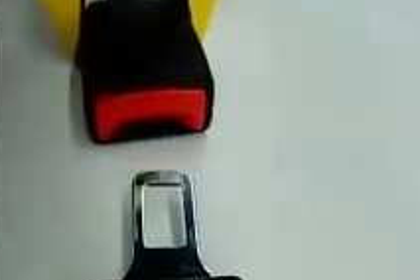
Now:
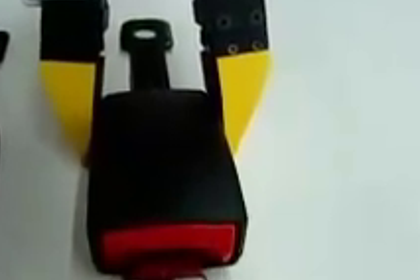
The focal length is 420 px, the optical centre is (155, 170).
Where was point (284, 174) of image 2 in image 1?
[252, 70]
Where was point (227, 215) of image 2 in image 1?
[197, 79]
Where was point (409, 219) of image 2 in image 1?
[368, 108]
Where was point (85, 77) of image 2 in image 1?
out of view
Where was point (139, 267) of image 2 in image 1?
[126, 132]
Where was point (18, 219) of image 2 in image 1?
[18, 114]
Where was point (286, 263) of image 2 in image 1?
[257, 138]
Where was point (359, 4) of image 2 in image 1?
out of view
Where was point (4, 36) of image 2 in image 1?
out of view
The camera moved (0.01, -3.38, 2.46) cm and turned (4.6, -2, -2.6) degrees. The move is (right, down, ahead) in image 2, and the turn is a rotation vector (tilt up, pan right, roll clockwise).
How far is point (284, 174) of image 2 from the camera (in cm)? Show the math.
Same point in image 1: (252, 70)
Lens distortion: too large to triangulate
Depth by eye ≈ 18.4 cm
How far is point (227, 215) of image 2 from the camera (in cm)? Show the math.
Same point in image 1: (197, 79)
Lens distortion: small
Corrected for the turn = (197, 79) rotated by (-4.6, 2, 2.6) degrees = (214, 116)
Parallax in y = 116 − 215 = -99 px
Pixels from centre = 116 − 170 = -54 px
Depth = (focal length × move down − pixels from centre × move ahead) / parallax = (420 × (-3.38) − (-54) × 2.46) / (-99) = (-1419.6 − (-132.84)) / (-99) = -1286.76 / (-99) = 13.0 cm
